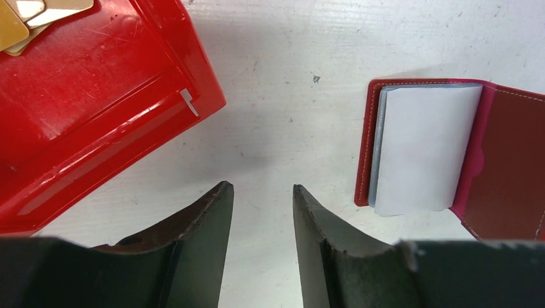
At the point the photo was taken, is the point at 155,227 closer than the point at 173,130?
Yes

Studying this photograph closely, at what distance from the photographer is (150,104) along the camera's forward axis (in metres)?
0.115

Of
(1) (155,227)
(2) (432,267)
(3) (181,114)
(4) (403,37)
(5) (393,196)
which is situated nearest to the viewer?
(2) (432,267)

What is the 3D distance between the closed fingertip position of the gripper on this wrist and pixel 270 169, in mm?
48

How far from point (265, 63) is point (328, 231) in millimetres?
117

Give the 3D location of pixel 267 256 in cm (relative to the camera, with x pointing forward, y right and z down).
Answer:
(22.8, -0.3, 8.2)

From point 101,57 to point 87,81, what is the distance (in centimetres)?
1.4

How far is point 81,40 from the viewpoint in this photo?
130 millimetres

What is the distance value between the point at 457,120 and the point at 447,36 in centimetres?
6.6

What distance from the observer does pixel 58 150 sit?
0.127 m

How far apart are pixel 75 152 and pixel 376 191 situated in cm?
19.4

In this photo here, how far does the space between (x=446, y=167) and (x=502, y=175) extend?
34mm

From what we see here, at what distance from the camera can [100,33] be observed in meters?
0.132

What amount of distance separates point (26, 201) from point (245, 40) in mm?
128

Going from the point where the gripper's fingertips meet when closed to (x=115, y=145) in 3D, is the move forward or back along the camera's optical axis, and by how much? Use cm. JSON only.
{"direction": "back", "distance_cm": 3.3}

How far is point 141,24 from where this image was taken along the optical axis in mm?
136

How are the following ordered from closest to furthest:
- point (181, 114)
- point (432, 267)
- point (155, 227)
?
point (432, 267), point (155, 227), point (181, 114)

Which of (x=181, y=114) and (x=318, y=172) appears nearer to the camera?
(x=181, y=114)

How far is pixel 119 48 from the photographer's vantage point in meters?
0.137

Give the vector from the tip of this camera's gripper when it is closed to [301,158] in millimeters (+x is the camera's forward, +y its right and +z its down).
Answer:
(52, 27, -16)

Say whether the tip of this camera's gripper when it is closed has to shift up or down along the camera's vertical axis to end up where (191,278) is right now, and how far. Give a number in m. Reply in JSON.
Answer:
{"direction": "down", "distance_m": 0.017}

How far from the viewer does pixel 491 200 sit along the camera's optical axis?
0.592ft

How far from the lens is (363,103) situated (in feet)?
0.659

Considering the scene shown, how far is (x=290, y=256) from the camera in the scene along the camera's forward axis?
0.775ft

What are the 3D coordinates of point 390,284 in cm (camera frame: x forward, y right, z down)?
(3.6, 1.5, 1.6)

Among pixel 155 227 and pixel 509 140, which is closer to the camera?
pixel 155 227

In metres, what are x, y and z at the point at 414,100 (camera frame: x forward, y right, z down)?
(0.189, 0.098, -0.039)
